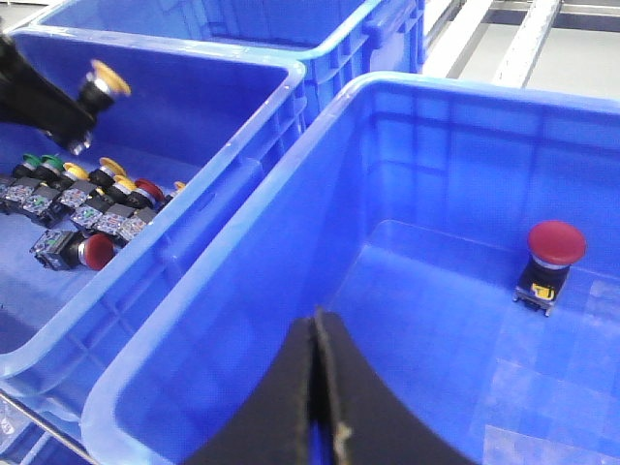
Please report the distance between the lens and the point at (x=206, y=266).
(1) 26 centimetres
(2) 7 centimetres
(3) 14 centimetres
1

Which lies at the greater depth: the point at (x=311, y=409) or the point at (x=41, y=344)?
(1) the point at (x=311, y=409)
(2) the point at (x=41, y=344)
2

Check if the point at (x=471, y=387) is closer to camera than the point at (x=65, y=55).
(1) Yes
(2) No
1

Depth to the point at (x=136, y=68), please.
(1) 90 centimetres
(2) 51 centimetres
2

For this image, determine the depth of the point at (x=391, y=211).
(1) 46 centimetres
(2) 10 centimetres
(3) 99 centimetres
(4) 21 centimetres
1

Q: distance between the point at (x=65, y=55) and the point at (x=136, y=68)?
(1) 25 centimetres
(2) 5 centimetres
(3) 12 centimetres
(4) 3 centimetres
3

